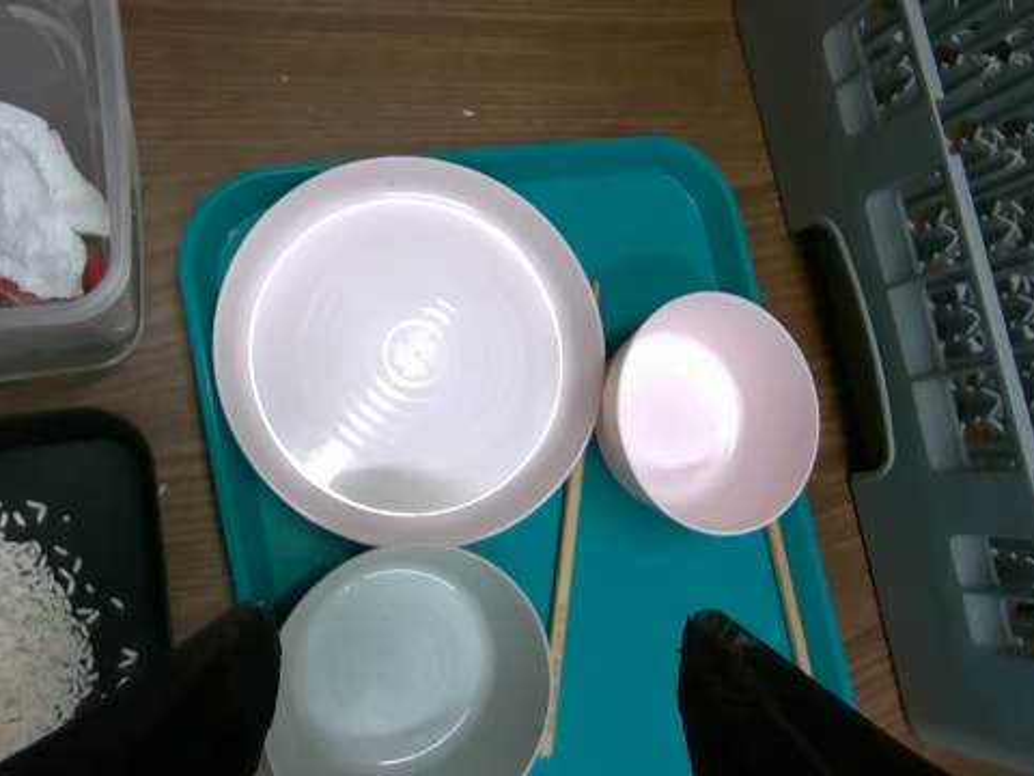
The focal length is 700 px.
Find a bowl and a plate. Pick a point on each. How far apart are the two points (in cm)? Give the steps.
Bowl: at (707, 432), depth ≈ 38.6 cm
Plate: at (410, 341), depth ≈ 34.6 cm
Difference in the image plane ≈ 16.7 cm
Depth difference = 38.6 - 34.6 = 4.0 cm
Straight-line distance = √(difference in the image plane² + depth difference²) = √(16.7² + 4.0²) = 17.2 cm
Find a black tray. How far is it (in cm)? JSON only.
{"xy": [61, 460], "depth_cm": 29.3}
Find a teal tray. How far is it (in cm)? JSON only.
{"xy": [636, 197], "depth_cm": 39.9}
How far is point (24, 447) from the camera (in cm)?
29.0
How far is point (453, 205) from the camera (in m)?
0.348
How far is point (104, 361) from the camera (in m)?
0.301
